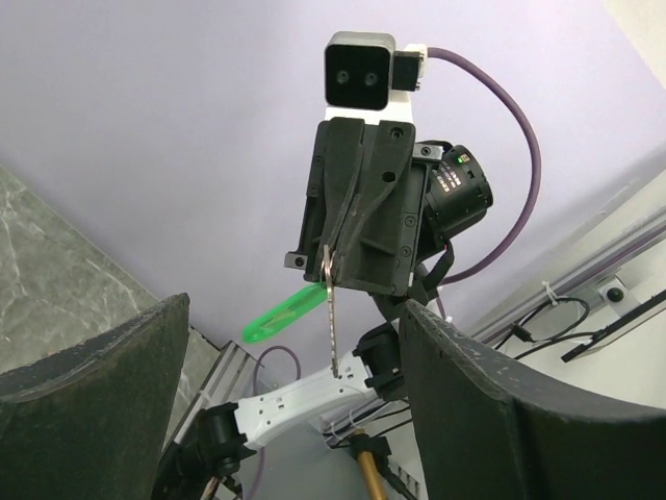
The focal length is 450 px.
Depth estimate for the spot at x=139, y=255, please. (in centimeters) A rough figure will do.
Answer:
88 centimeters.
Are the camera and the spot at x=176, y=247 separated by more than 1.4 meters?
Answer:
No.
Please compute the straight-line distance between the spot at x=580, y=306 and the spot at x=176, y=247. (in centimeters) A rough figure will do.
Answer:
72 centimeters.
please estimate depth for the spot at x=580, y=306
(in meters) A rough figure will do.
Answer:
0.74 meters.
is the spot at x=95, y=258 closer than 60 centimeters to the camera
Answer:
No.
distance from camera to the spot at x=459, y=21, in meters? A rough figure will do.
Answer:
0.70 meters.
